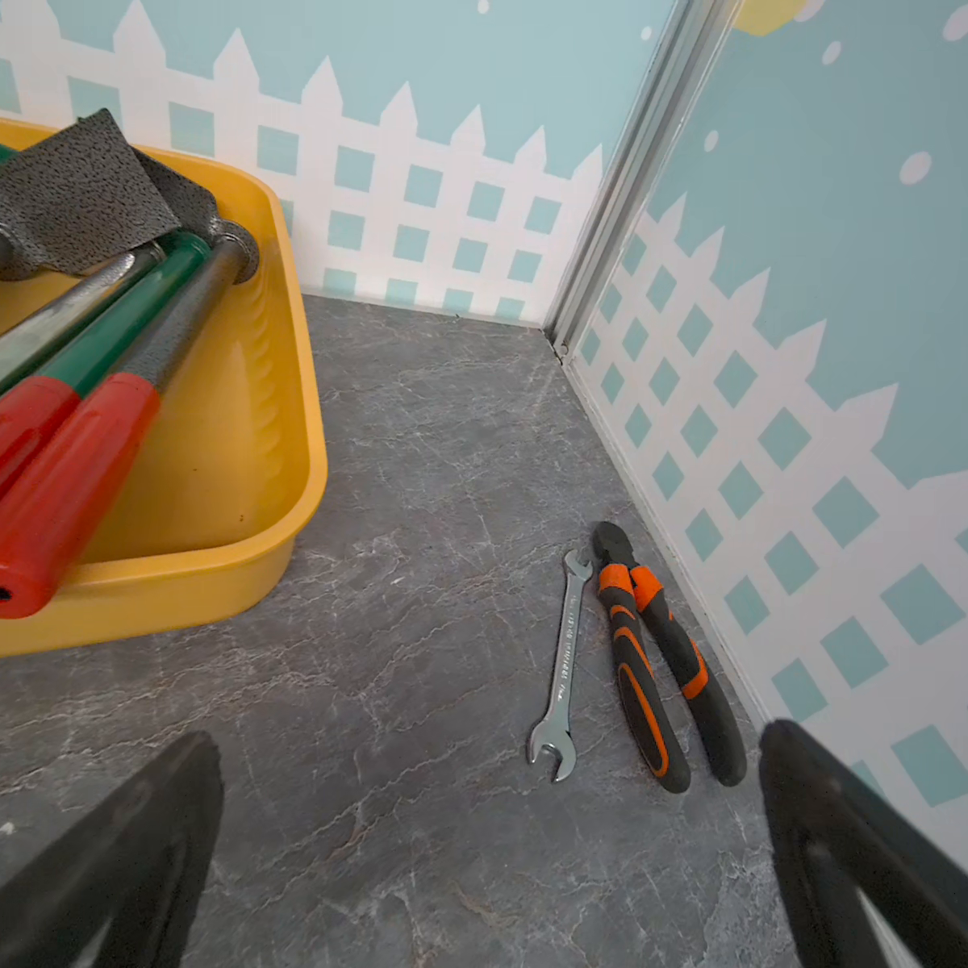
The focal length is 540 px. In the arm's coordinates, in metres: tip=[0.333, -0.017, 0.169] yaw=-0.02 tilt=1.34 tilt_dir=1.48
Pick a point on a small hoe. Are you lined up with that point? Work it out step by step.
Small hoe: at (75, 198)
Spot straight below the gripper: below the picture
Error right in the picture ~ -0.253 m
Error up in the picture ~ 0.329 m
Picture right, in the arm's axes = (cos(yaw), sin(yaw)) = (cos(-0.02), sin(-0.02)) = (1.000, -0.020)
Picture up, in the arm's axes = (-sin(yaw), cos(yaw)) = (0.020, 1.000)
Move = error right * picture right + error up * picture up = -0.253 * (1.000, -0.020) + 0.329 * (0.020, 1.000) = (-0.246, 0.334) m
New position = tip + move = (0.333, -0.017) + (-0.246, 0.334) = (0.087, 0.317) m
Length of the move = sqrt((-0.246)**2 + 0.334**2) = 0.415 m
Lined up (within 0.02 m)? 0.415 >= 0.02, so no
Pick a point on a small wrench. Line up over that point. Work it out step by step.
Small wrench: at (565, 664)
Spot straight below the gripper: below the picture
Error right in the picture ~ 0.091 m
Error up in the picture ~ 0.123 m
Picture right, in the arm's axes = (cos(yaw), sin(yaw)) = (cos(-0.02), sin(-0.02)) = (1.000, -0.020)
Picture up, in the arm's axes = (-sin(yaw), cos(yaw)) = (0.020, 1.000)
Move = error right * picture right + error up * picture up = 0.091 * (1.000, -0.020) + 0.123 * (0.020, 1.000) = (0.093, 0.121) m
New position = tip + move = (0.333, -0.017) + (0.093, 0.121) = (0.426, 0.104) m
Length of the move = sqrt(0.093**2 + 0.121**2) = 0.153 m
Lined up before the move (within 0.02 m)? 0.153 >= 0.02, so no
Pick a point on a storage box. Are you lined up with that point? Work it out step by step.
Storage box: at (259, 469)
Spot straight below the gripper: below the picture
Error right in the picture ~ -0.097 m
Error up in the picture ~ 0.204 m
Picture right, in the arm's axes = (cos(yaw), sin(yaw)) = (cos(-0.02), sin(-0.02)) = (1.000, -0.020)
Picture up, in the arm's axes = (-sin(yaw), cos(yaw)) = (0.020, 1.000)
Move = error right * picture right + error up * picture up = -0.097 * (1.000, -0.020) + 0.204 * (0.020, 1.000) = (-0.093, 0.206) m
New position = tip + move = (0.333, -0.017) + (-0.093, 0.206) = (0.240, 0.189) m
Length of the move = sqrt((-0.093)**2 + 0.206**2) = 0.226 m
Lined up (within 0.02 m)? 0.226 >= 0.02, so no
